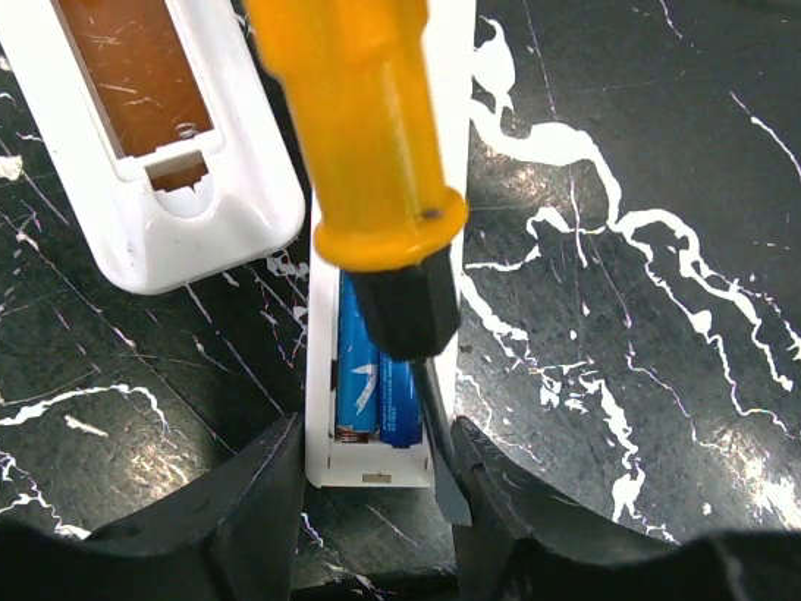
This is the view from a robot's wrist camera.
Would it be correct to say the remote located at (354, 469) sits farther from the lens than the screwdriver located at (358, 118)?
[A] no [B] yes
[B]
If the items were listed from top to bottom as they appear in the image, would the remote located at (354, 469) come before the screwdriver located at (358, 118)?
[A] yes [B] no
[B]
